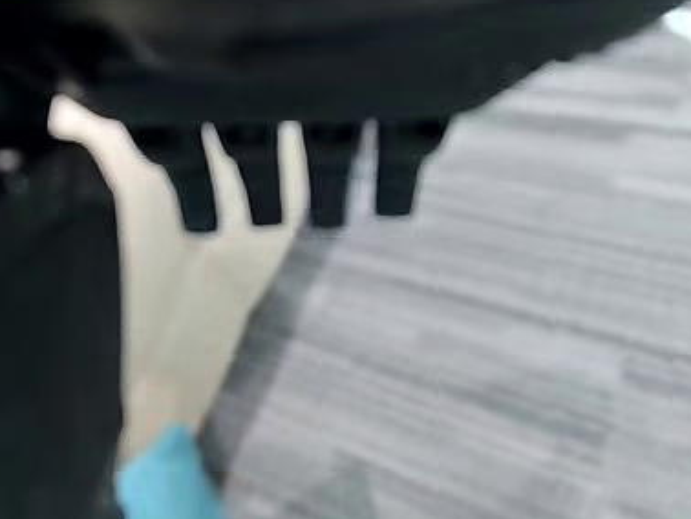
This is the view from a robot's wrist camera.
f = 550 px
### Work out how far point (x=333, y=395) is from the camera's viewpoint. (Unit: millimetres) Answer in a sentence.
Looking through the camera, point (x=333, y=395) is about 640 millimetres away.

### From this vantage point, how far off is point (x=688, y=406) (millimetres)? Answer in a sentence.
In camera coordinates, point (x=688, y=406) has a depth of 556 millimetres.

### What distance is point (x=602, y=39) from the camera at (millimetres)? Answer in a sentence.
Relative to the camera, point (x=602, y=39) sits at a depth of 64 millimetres.

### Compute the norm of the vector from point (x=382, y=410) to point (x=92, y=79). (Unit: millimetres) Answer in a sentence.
The Euclidean distance from point (x=382, y=410) to point (x=92, y=79) measures 590 millimetres.

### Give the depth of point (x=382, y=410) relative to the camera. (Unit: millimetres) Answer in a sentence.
Along the camera's viewing axis, point (x=382, y=410) is 620 millimetres out.

